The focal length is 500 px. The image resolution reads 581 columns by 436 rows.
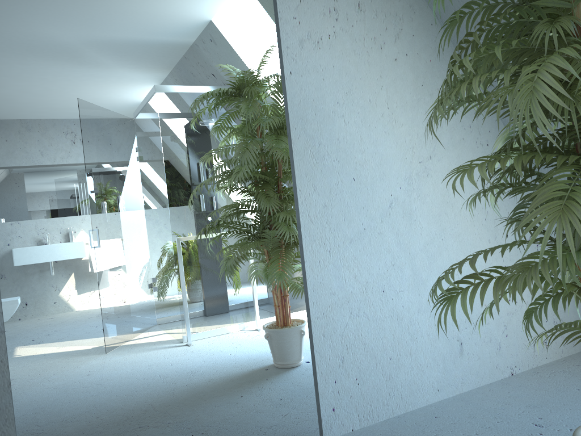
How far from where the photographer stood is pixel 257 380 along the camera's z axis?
1993mm

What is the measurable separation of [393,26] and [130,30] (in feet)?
3.95

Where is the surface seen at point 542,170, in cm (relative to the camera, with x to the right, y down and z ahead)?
(135, -26, 270)

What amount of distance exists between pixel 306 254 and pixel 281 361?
0.45m

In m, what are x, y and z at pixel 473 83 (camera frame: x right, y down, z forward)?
(0.43, -0.32, 1.20)

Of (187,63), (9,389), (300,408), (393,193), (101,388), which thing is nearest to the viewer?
(9,389)

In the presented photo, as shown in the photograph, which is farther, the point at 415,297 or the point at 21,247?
the point at 415,297

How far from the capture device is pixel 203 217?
6.30 feet

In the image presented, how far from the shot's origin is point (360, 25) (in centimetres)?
227

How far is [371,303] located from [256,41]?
122 centimetres

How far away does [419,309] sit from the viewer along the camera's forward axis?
7.71 feet

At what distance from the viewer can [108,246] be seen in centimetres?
176

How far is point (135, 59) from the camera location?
1829 mm

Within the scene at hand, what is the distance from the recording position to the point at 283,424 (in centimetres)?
203

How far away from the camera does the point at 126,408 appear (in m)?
1.77

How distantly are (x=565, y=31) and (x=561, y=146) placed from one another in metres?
0.31

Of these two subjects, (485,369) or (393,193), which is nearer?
(393,193)

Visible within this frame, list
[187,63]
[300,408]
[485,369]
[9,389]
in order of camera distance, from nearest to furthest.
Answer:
[9,389] → [187,63] → [300,408] → [485,369]

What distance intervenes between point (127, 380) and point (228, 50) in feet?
4.26

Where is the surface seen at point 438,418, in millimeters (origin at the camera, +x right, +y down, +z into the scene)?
(646, 875, 2201)

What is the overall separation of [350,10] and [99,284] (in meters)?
1.57

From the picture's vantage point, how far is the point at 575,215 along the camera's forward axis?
970mm

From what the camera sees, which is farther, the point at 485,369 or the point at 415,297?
the point at 485,369
